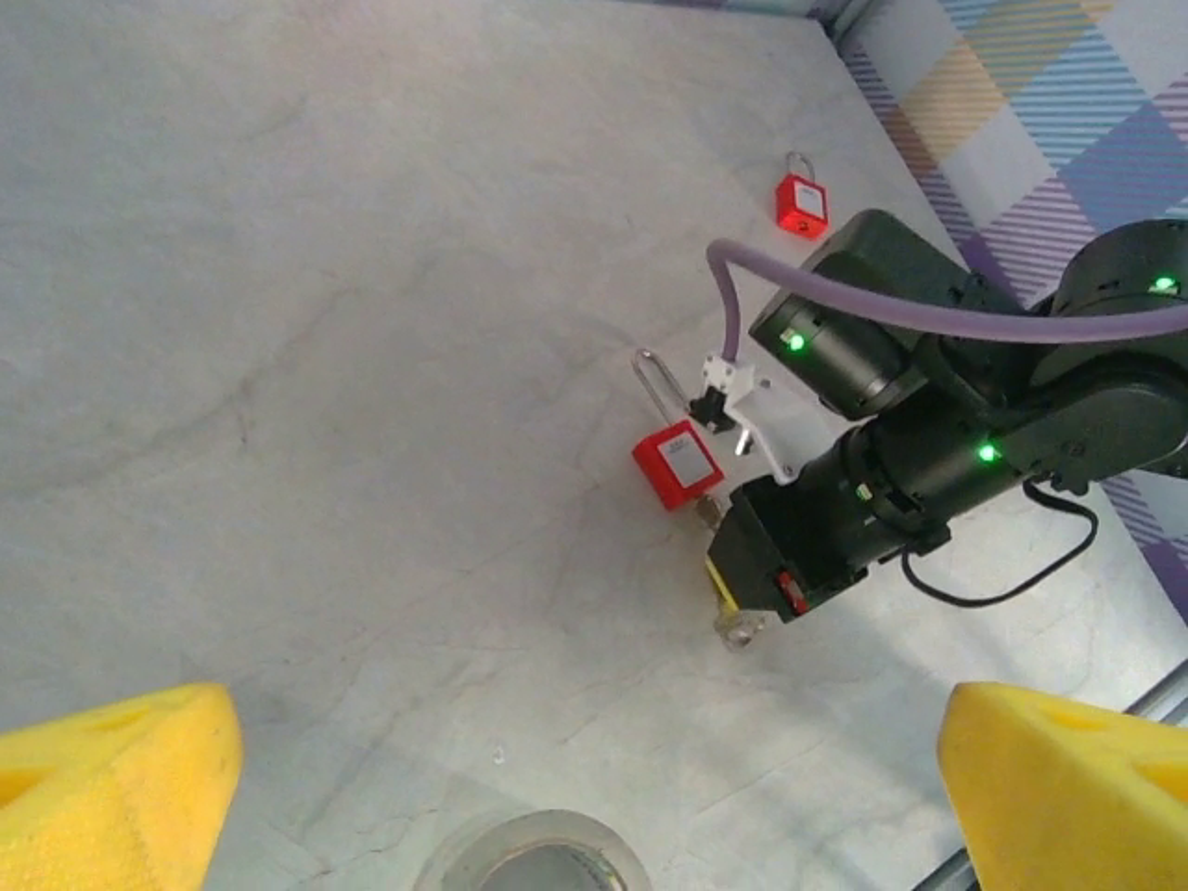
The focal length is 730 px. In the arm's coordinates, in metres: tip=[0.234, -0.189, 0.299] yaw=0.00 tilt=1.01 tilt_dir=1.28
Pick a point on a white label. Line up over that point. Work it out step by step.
White label: at (682, 453)
Where the gripper would land: (331, 804)
Gap right in the picture ≈ 0.176 m
Gap up in the picture ≈ 0.195 m
Picture right, in the arm's axes = (cos(yaw), sin(yaw)) = (cos(0.00), sin(0.00)) = (1.000, 0.000)
Picture up, in the arm's axes = (-sin(yaw), cos(yaw)) = (0.000, 1.000)
Move = gap right × picture right + gap up × picture up = 0.176 × (1.000, 0.000) + 0.195 × (0.000, 1.000) = (0.176, 0.195) m
Goal = tip + move = (0.234, -0.189) + (0.176, 0.195) = (0.410, 0.006) m
Length of the move = √(0.176² + 0.195²) = 0.263 m
Lined up already (within 0.02 m)? 0.263 ≥ 0.02, so no
